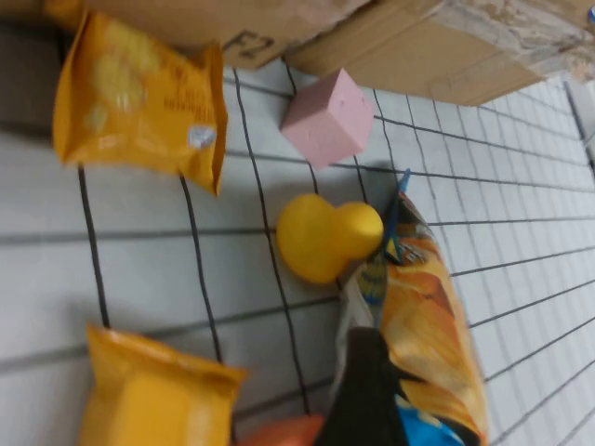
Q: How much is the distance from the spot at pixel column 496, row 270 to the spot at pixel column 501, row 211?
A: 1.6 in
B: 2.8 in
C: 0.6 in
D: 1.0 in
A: B: 2.8 in
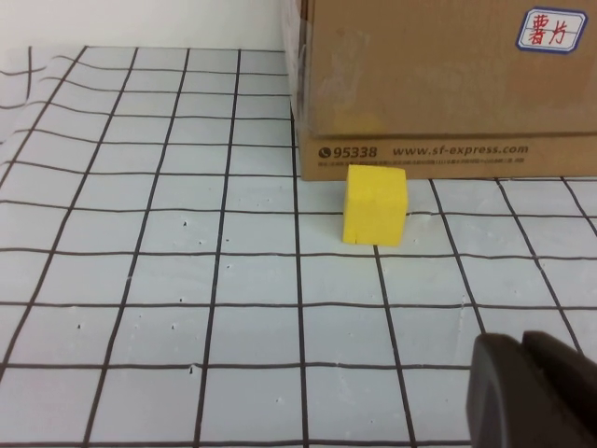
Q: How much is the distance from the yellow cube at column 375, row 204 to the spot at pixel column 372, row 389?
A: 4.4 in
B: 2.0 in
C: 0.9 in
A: A: 4.4 in
